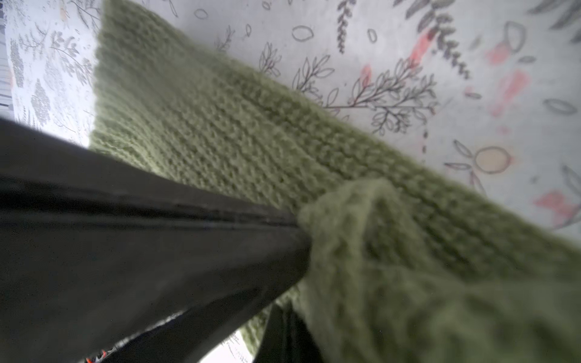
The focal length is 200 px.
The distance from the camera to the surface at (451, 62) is 6.7 centimeters.
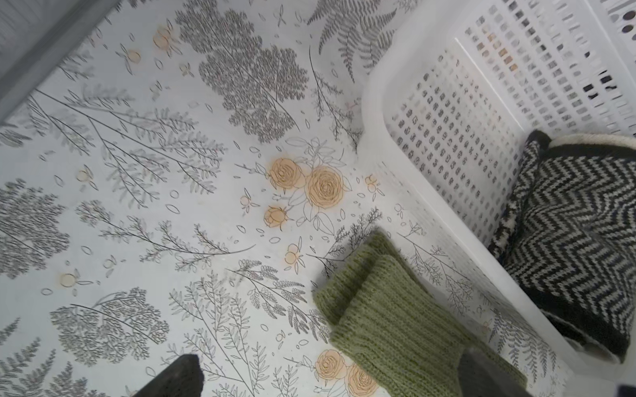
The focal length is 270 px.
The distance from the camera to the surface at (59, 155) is 20.5 centimeters.
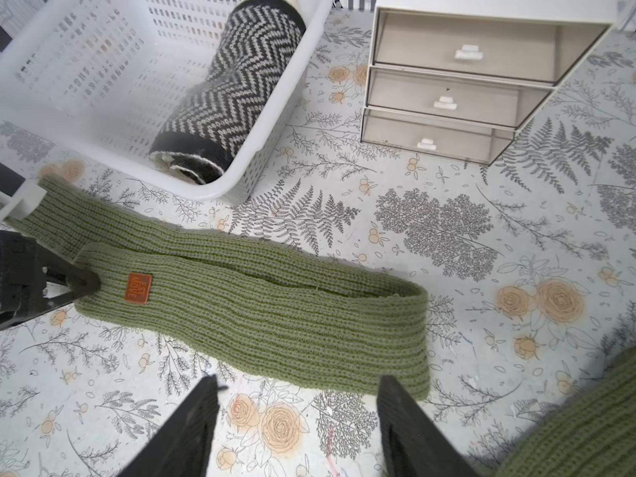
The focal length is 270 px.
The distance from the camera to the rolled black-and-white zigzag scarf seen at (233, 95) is 24.9 centimeters.
